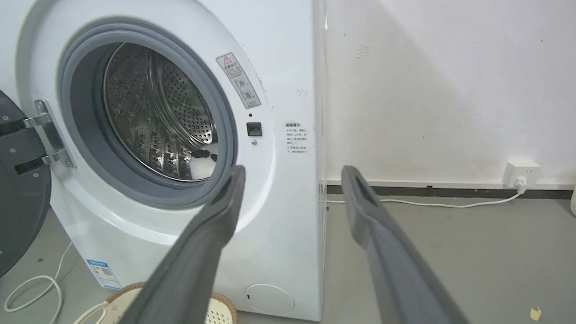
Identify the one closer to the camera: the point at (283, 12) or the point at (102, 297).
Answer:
Pretty sure it's the point at (283, 12).
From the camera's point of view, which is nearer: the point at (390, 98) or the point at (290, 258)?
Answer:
The point at (290, 258) is nearer the lens.
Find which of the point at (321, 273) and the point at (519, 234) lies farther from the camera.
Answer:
The point at (519, 234) is the more distant one.
